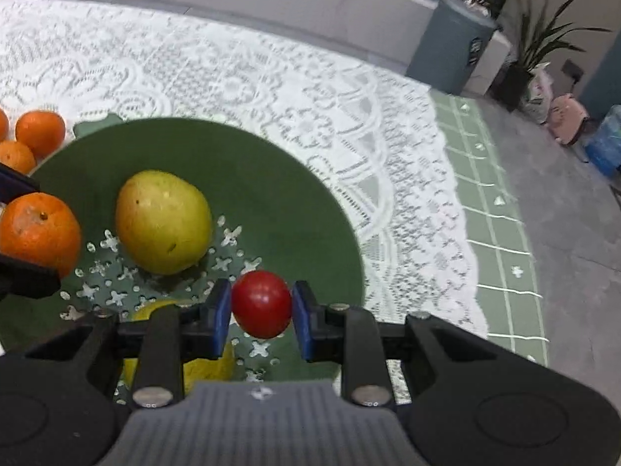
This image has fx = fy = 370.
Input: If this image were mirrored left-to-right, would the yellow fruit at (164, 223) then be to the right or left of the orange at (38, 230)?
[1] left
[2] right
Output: [1] left
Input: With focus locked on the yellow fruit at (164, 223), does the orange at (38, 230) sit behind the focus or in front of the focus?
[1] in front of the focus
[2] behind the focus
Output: [1] in front of the focus
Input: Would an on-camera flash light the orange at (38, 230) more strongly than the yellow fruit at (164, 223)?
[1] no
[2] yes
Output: [2] yes
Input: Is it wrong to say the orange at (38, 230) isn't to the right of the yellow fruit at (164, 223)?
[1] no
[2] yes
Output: [1] no
